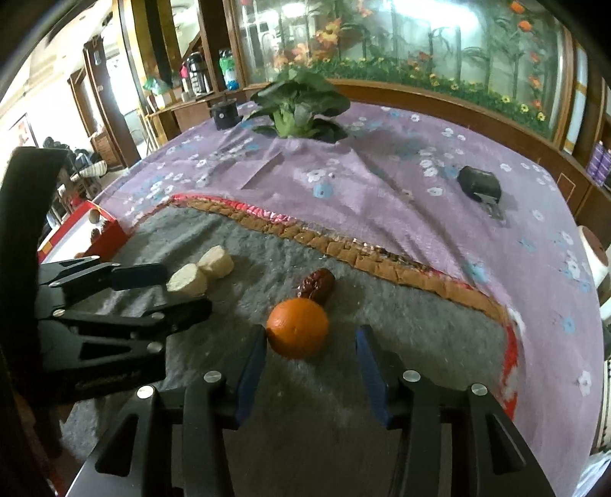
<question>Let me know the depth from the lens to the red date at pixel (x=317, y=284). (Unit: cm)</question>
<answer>I'd say 14.5 cm.</answer>
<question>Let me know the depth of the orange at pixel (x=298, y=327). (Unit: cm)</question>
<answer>I'd say 11.3 cm.</answer>
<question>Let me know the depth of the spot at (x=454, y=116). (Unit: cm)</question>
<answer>I'd say 75.0 cm.</answer>
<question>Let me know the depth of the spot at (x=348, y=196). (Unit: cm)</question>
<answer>I'd say 21.2 cm.</answer>
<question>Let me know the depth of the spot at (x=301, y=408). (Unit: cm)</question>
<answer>I'd say 11.5 cm.</answer>
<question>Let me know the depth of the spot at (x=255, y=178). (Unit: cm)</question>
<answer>I'd say 25.9 cm.</answer>
